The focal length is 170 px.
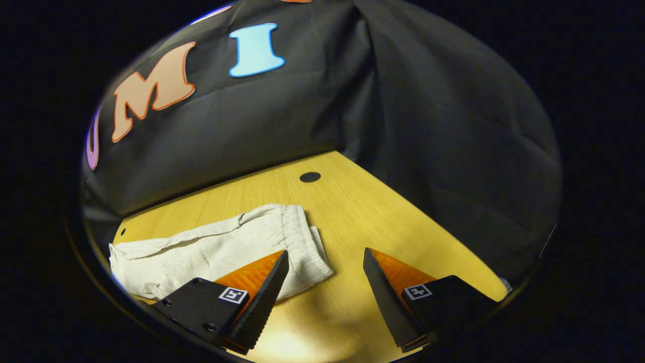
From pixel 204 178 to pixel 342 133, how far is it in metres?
0.516

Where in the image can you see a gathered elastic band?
(302,242)

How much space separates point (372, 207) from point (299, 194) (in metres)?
0.167

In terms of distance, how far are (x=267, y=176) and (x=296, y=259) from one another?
0.356 meters

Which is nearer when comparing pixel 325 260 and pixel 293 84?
pixel 325 260

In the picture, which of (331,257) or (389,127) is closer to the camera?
(331,257)

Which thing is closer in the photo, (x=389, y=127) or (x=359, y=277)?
(x=359, y=277)

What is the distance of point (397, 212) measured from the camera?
274mm

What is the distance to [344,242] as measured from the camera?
22.8 cm

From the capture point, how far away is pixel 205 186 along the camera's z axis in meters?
0.448

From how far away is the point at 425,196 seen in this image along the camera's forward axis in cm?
53.3

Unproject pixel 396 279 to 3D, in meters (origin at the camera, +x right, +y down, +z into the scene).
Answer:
(0.048, 0.070, 0.082)

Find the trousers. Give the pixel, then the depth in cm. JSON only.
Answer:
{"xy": [216, 249], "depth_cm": 19.6}

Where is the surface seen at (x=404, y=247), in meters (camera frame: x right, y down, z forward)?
(0.119, 0.104, 0.201)

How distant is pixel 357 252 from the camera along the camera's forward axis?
8.17 inches

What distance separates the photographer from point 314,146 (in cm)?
54.2

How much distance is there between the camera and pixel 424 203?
1.788 ft

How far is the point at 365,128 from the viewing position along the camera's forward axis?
1.887ft

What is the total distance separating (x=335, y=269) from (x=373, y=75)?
70.9 centimetres
